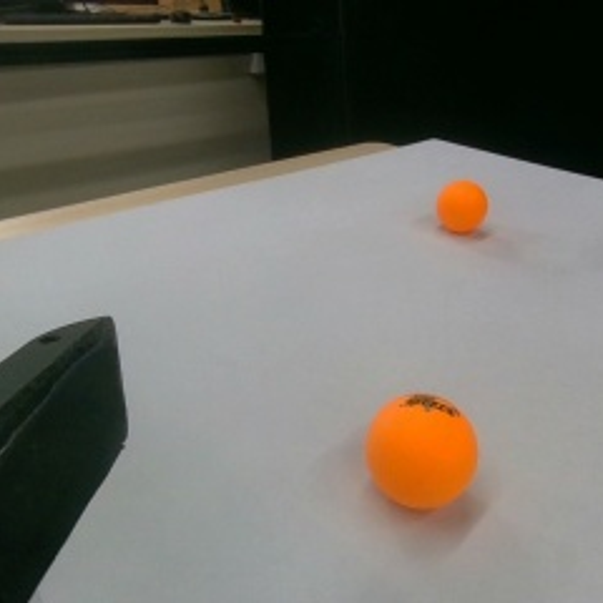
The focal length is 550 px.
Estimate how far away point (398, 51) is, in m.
1.217
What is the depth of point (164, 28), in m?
1.320
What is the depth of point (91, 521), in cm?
19.1
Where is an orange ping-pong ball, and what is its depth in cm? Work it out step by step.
Location: (420, 448)
Edge pixels: (420, 395), (420, 508)
Size in pixels = 508 - 395 = 113 px
True size ≈ 3.8 cm
Depth = focal length * true size / size in pixels = 550 * 3.8 / 113 = 18.5 cm
